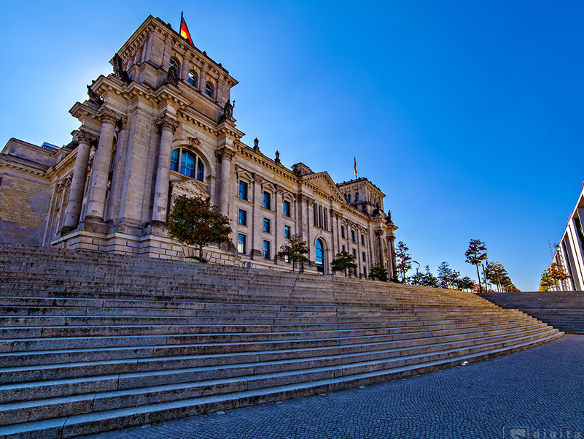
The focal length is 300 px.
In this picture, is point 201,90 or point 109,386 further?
point 201,90

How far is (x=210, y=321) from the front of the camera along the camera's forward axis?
7802mm

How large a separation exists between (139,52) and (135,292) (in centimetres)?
2977

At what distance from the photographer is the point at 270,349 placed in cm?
687

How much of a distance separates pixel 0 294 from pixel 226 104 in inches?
1117

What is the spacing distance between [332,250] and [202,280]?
33.6 meters

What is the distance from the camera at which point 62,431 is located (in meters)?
3.67

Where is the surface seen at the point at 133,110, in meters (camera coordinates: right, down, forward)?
(-12.89, -8.88, 26.20)

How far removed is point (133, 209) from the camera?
23.7 m

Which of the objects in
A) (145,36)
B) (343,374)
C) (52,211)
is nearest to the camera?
(343,374)

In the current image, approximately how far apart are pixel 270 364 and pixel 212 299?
4409 mm

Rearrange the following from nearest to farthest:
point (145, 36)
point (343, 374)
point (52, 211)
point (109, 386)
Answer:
point (109, 386) < point (343, 374) < point (145, 36) < point (52, 211)

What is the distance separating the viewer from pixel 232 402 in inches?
182

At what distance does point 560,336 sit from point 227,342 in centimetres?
1845

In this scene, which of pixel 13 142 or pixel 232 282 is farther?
pixel 13 142

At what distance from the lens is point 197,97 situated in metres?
31.2

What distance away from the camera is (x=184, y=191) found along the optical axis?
88.0 feet

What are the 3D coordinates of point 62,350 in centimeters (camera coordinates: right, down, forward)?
(-392, 225, 553)

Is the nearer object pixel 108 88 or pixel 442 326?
pixel 442 326

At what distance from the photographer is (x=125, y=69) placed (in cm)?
3186

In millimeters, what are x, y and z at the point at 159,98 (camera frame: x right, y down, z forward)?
(-10950, -10093, 26538)

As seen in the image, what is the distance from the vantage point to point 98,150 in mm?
24081

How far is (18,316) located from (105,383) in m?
2.86
